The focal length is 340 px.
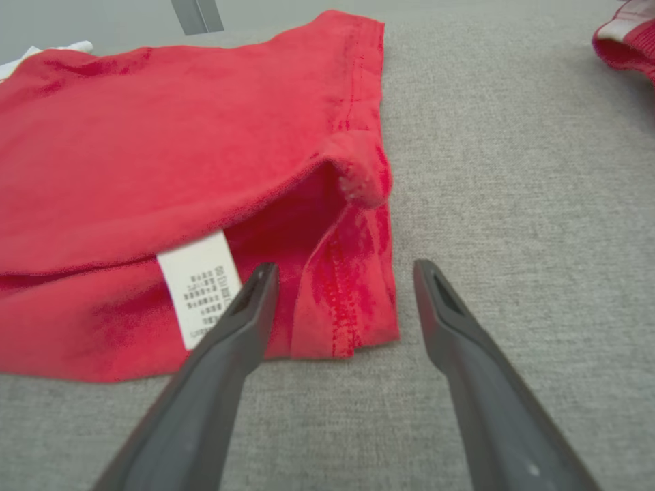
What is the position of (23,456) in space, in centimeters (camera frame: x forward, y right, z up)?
(10.6, -10.0, -6.9)

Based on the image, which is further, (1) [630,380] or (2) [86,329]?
(2) [86,329]

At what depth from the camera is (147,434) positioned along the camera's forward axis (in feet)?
0.194

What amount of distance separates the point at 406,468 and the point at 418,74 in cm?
20.4

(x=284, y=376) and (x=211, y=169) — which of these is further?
(x=211, y=169)

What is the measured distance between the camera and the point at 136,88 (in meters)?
0.224

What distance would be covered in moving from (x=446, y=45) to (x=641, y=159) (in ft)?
0.471

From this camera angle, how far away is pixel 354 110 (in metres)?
0.173

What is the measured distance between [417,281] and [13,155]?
243mm

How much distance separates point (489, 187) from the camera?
0.143 metres

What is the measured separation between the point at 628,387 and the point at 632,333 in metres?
0.018

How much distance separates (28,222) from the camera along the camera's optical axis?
0.526 feet

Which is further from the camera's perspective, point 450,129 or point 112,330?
point 450,129

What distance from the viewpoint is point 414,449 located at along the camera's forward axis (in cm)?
9.5

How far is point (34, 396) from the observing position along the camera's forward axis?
0.116 metres

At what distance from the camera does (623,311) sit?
0.108 meters

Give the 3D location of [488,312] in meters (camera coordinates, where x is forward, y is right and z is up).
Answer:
(0.113, 0.055, -0.023)
